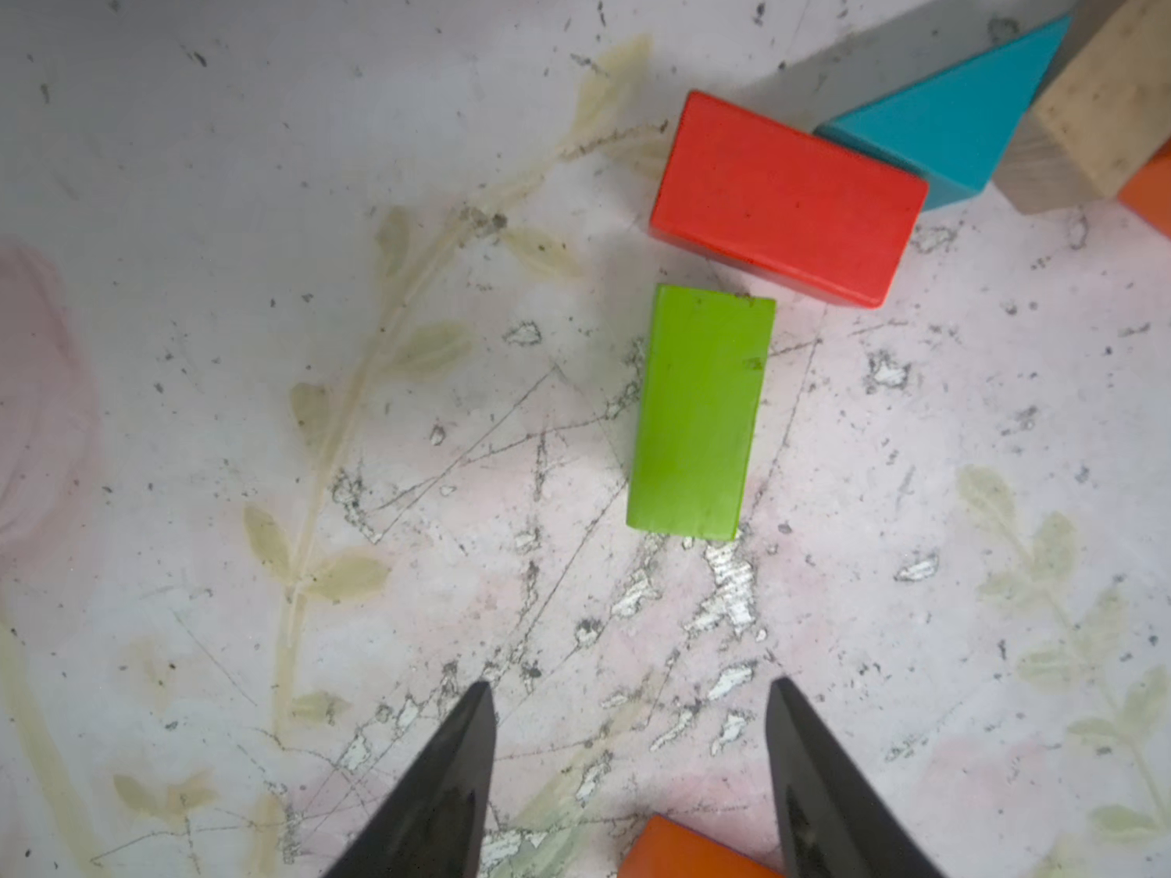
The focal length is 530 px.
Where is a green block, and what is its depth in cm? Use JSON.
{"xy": [698, 414], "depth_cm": 13.3}
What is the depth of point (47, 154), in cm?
14.9
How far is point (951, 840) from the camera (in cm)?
19.5
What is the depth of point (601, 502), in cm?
16.9
